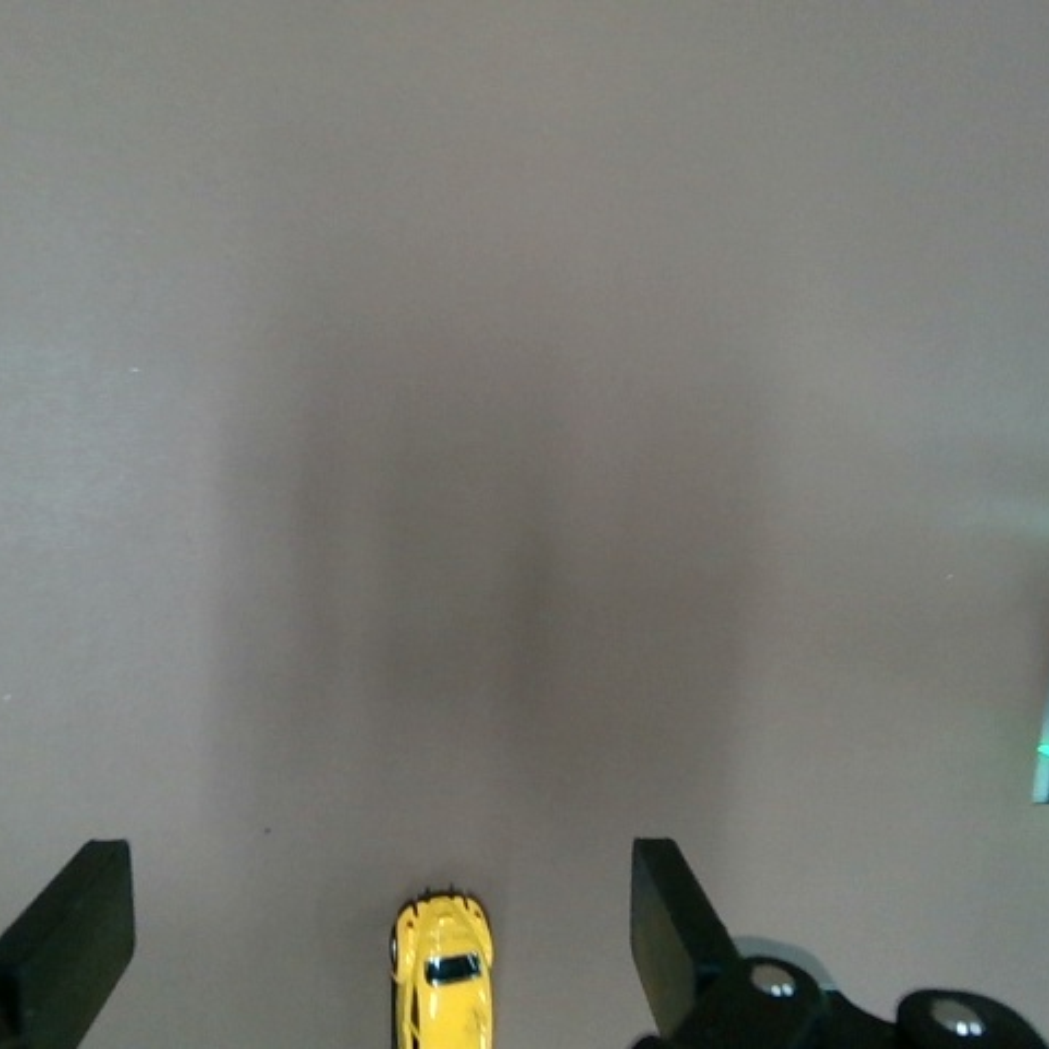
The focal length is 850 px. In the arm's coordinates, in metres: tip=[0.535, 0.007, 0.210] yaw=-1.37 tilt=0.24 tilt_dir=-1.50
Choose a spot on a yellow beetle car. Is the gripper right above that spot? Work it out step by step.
Yellow beetle car: at (442, 940)
Where the gripper would land: (297, 619)
Error right in the image ≈ 0.057 m
Error up in the image ≈ -0.150 m
Image right, in the arm's axes = (cos(yaw), sin(yaw)) = (cos(-1.37), sin(-1.37)) = (0.199, -0.980)
Image up, in the arm's axes = (-sin(yaw), cos(yaw)) = (0.980, 0.199)
Move = error right × image right + error up × image up = 0.057 × (0.199, -0.980) + (-0.150) × (0.980, 0.199) = (-0.136, -0.086) m
Goal = tip + move = (0.535, 0.007) + (-0.136, -0.086) = (0.399, -0.079) m
Distance to move = √((-0.136)² + (-0.086)²) = 0.161 m
Lined up (within 0.02 m)? 0.161 ≥ 0.02, so no
